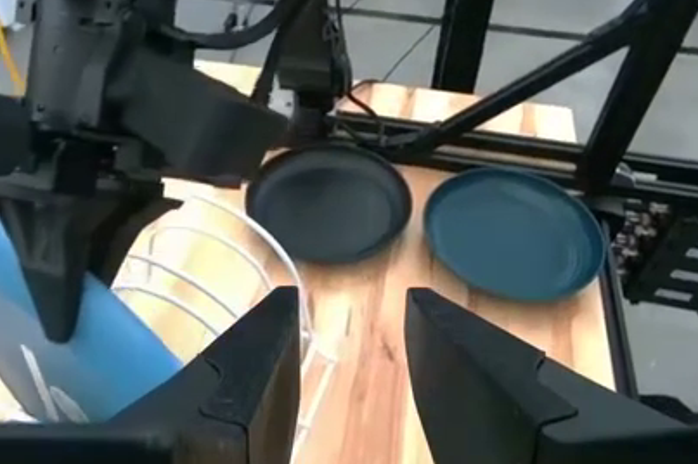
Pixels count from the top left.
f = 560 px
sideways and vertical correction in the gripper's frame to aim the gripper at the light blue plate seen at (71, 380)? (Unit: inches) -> 4.7 in to the left, 4.1 in down
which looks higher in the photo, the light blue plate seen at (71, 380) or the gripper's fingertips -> the gripper's fingertips
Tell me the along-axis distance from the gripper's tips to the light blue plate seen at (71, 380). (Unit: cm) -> 12.1 cm
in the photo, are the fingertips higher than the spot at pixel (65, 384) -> yes
